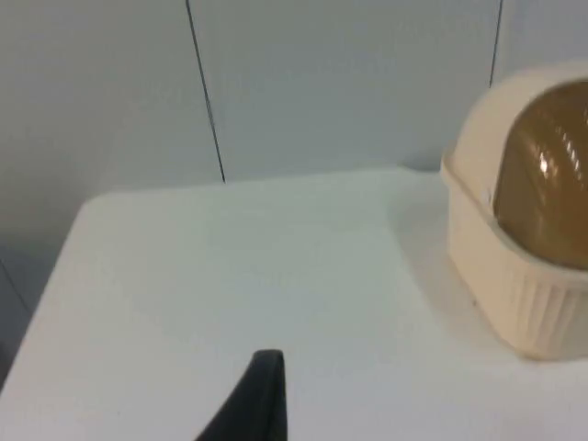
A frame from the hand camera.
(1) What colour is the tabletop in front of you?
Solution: The tabletop is white.
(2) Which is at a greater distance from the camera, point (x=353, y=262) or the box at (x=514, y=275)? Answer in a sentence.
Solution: My answer is point (x=353, y=262).
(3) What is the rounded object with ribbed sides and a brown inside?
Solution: An open container
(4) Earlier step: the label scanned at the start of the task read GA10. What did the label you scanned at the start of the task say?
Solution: The label read GA10.
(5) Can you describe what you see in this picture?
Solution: I see a mostly bare white table against pale grey panels, with a beige ribbed container with a brown inside at the right and a dark gripper tip at the bottom.
